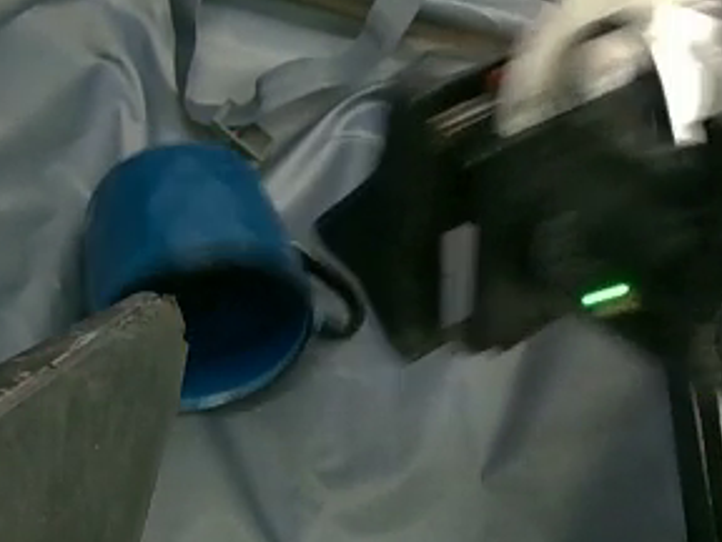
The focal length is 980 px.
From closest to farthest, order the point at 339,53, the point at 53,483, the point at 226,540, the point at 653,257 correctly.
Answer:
the point at 53,483 < the point at 653,257 < the point at 226,540 < the point at 339,53

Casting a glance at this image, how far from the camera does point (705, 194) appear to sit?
0.680 feet

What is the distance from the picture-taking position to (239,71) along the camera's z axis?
0.550 m

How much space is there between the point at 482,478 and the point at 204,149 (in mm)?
198

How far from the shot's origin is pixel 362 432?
0.459 meters

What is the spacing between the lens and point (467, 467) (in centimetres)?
46.5

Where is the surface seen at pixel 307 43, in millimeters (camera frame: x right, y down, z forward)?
(-30, -130, 561)

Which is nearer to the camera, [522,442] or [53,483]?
[53,483]

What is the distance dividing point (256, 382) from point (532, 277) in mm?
192

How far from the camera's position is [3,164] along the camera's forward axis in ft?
1.589

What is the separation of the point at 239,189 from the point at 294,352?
7.5cm

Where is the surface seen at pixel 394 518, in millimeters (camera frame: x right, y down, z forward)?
(16, 108, 440)

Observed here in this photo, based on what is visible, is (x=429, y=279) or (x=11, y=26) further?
(x=11, y=26)

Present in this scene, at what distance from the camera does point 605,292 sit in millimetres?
250

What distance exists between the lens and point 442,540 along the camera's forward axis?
0.442 metres

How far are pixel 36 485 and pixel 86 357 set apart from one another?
1.8 centimetres

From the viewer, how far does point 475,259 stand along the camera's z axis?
284 mm

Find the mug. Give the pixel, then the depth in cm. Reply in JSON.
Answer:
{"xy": [201, 299], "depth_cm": 43.2}
